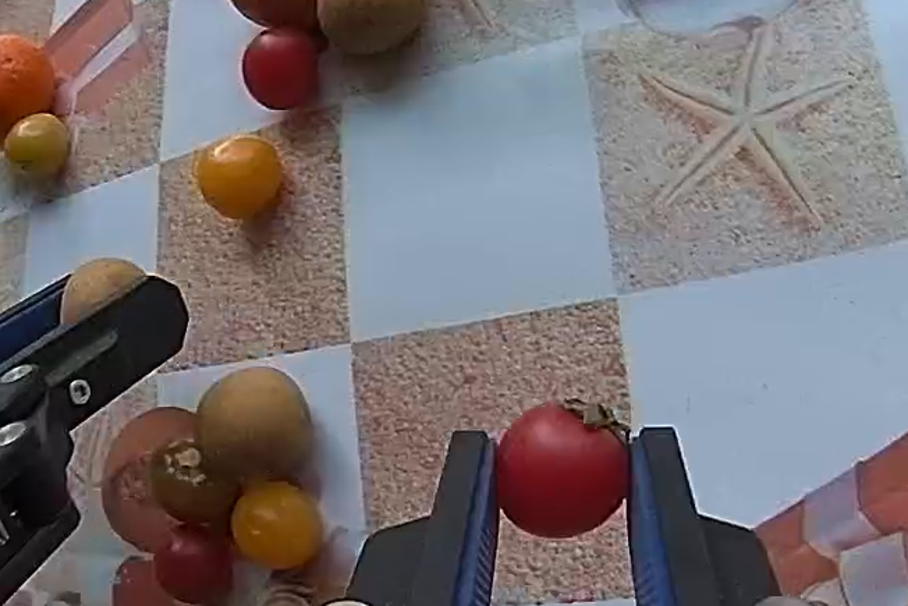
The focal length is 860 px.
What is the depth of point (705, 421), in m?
0.170
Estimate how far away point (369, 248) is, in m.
0.205
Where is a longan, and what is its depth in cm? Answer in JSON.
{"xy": [98, 283], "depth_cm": 17.0}
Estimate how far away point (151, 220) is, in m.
0.232
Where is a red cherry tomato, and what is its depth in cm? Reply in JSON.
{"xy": [561, 468], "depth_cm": 10.9}
